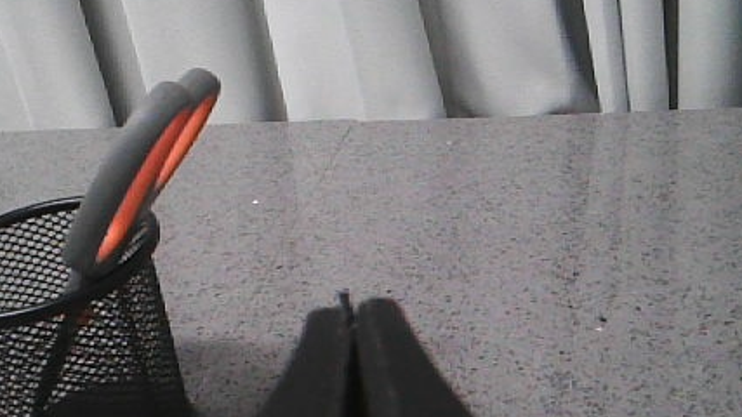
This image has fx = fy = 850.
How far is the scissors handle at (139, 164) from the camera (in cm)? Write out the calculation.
Actual span ≈ 7.6 cm
Endpoints: (75, 272), (197, 69)
Span in pixels = √((197 − 75)² + (272 − 69)²) = 237 px
Depth = focal length × actual span ÷ span in pixels = 850 × 7.6 ÷ 237 = 27.3 cm
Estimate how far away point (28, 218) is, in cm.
35.8
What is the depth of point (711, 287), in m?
0.41
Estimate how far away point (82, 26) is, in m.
0.71
